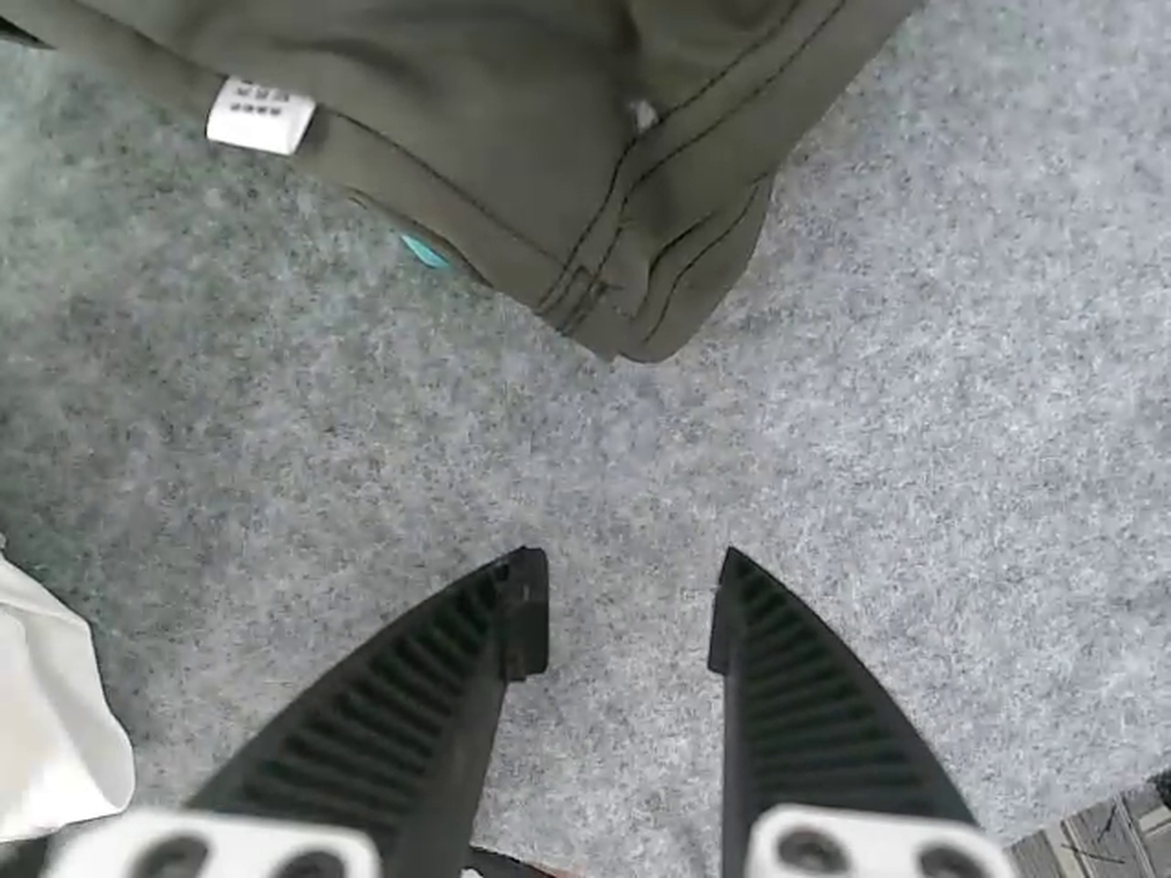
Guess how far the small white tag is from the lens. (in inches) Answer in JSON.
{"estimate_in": 5.4}
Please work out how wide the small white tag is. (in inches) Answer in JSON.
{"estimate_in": 0.4}
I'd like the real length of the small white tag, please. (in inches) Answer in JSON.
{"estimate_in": 0.6}
